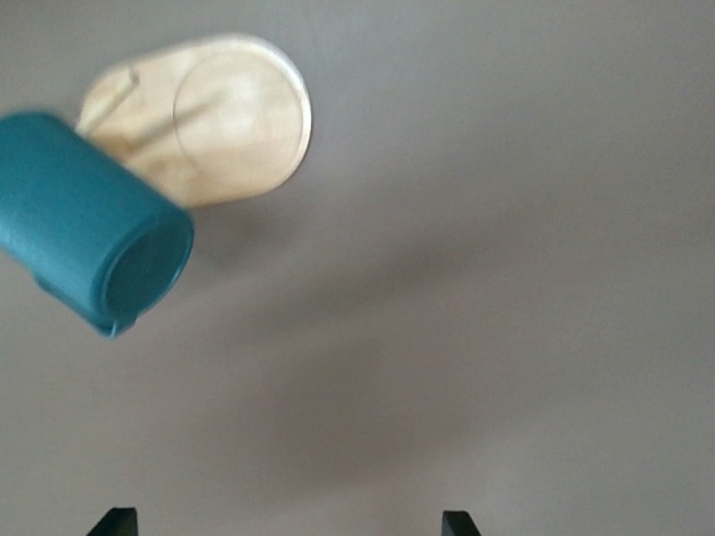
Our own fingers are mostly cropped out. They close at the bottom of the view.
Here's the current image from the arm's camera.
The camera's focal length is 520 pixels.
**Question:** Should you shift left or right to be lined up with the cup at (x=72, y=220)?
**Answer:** For the cup at (x=72, y=220), it's left.

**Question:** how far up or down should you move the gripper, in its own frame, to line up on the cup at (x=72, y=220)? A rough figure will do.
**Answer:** Shift 10 centimetres up.

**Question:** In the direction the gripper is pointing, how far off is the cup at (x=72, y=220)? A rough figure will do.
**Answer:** 9 centimetres ahead.

